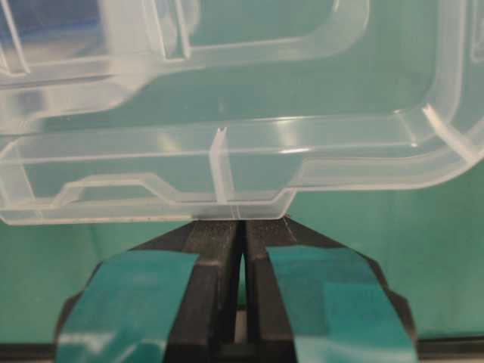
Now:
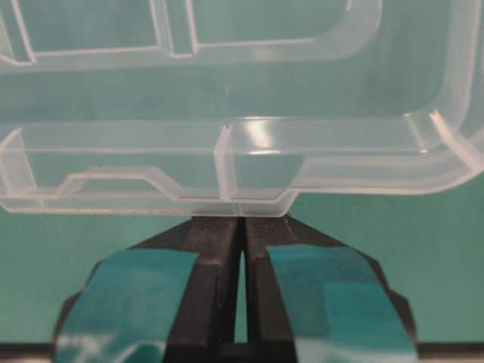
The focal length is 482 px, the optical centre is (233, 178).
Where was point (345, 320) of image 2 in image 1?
on the gripper
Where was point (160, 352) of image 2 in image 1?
on the gripper
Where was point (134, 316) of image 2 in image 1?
on the gripper
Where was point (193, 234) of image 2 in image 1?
on the gripper
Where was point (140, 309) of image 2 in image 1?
on the gripper
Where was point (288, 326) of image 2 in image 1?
on the gripper
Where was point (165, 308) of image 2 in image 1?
on the gripper
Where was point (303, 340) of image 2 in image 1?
on the gripper
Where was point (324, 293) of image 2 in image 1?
on the gripper
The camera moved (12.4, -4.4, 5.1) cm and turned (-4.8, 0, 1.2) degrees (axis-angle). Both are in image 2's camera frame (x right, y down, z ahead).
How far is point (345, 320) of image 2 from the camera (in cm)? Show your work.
Match in image 1: it moves with the camera, so can't triangulate
Depth ~ 6.8 cm
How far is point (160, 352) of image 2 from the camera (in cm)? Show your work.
Match in image 1: it moves with the camera, so can't triangulate
Depth ~ 6.4 cm
